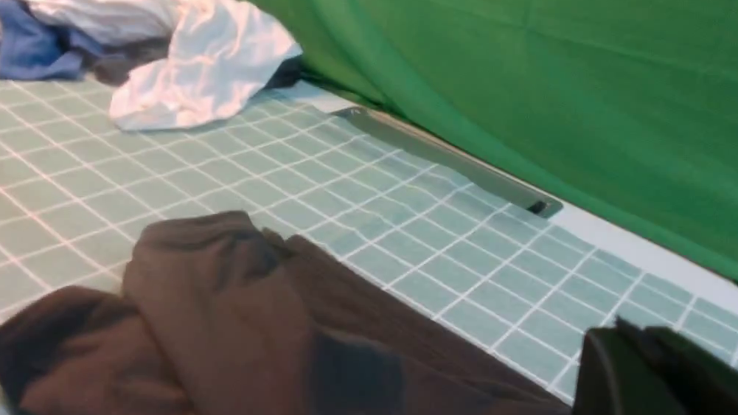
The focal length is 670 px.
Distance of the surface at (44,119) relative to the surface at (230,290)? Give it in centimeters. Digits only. 34.0
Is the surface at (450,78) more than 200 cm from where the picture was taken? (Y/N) N
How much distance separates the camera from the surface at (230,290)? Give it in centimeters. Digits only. 44.6
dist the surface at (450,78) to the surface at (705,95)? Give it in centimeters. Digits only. 27.1
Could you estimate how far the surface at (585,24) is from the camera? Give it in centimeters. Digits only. 64.3
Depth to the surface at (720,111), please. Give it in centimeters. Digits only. 59.2
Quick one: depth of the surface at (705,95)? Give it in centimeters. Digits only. 59.6
